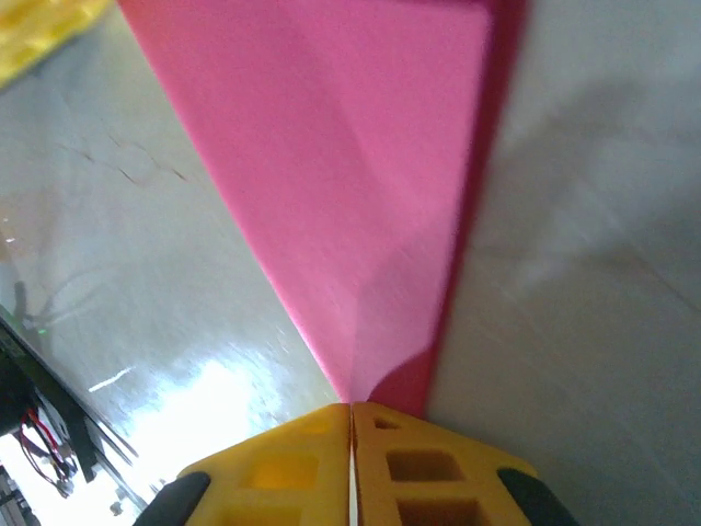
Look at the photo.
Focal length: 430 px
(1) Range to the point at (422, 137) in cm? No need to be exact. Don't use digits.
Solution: six centimetres
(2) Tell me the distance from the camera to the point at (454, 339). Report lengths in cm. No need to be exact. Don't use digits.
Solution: seven centimetres
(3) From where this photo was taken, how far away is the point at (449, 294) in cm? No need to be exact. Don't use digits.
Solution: seven centimetres
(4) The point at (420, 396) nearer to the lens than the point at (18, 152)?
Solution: yes
